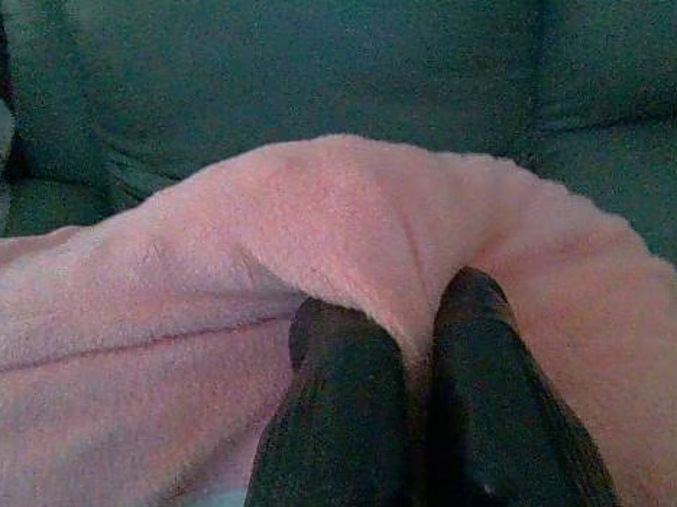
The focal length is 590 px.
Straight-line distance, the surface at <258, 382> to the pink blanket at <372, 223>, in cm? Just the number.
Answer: 3.5
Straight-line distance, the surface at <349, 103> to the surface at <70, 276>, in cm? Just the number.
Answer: 44.4
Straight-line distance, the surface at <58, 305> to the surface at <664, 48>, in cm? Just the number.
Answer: 51.5
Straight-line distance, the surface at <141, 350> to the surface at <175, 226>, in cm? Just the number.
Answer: 2.3
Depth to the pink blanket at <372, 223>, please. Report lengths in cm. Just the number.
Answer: 8.5
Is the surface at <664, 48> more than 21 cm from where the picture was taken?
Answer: yes
